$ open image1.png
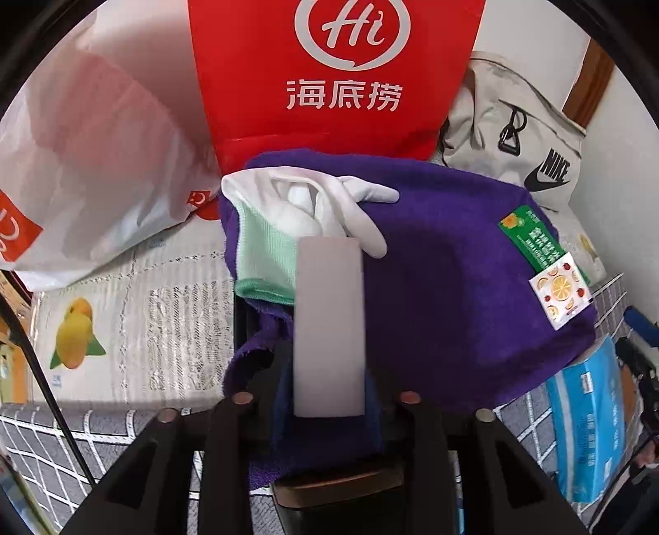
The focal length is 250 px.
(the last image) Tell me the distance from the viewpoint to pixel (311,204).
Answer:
156 mm.
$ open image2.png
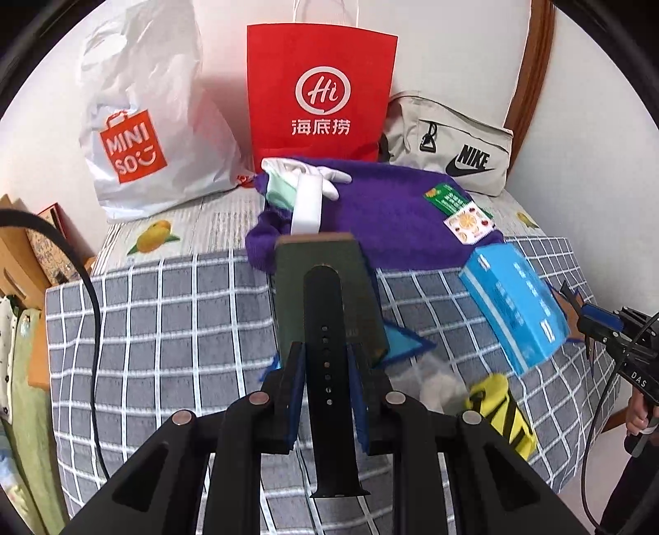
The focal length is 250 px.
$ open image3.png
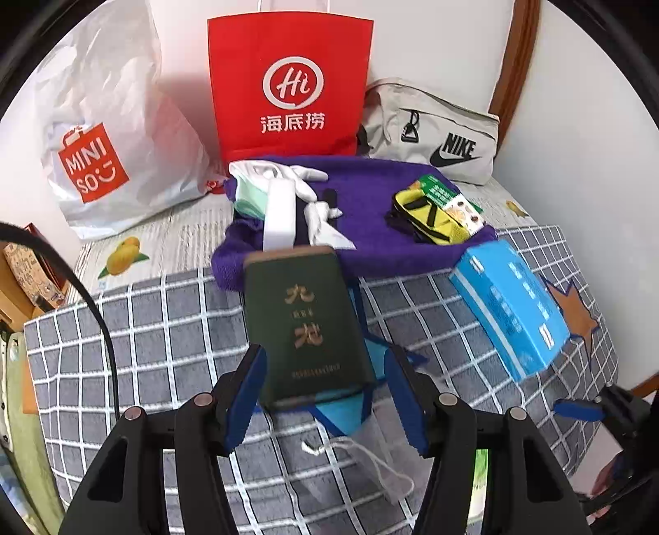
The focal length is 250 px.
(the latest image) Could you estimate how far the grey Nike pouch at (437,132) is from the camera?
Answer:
363 mm.
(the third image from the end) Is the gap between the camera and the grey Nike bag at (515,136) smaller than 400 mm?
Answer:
Yes.
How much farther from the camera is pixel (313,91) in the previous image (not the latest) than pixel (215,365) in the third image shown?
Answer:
99 mm.
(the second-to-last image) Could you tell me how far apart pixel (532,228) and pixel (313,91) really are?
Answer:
540 mm.
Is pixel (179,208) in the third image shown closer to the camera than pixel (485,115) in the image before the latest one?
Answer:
Yes.
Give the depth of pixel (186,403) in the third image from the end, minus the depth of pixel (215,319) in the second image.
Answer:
-100 mm.
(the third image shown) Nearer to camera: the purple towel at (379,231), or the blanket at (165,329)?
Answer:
The blanket.
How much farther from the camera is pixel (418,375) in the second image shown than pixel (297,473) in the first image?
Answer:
140 mm.
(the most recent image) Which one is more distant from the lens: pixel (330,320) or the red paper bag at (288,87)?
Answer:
The red paper bag at (288,87).
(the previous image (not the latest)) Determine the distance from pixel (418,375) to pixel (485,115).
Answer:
722 mm.
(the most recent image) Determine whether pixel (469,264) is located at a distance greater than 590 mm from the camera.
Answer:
No.
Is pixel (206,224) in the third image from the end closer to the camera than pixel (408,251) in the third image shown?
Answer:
Yes.
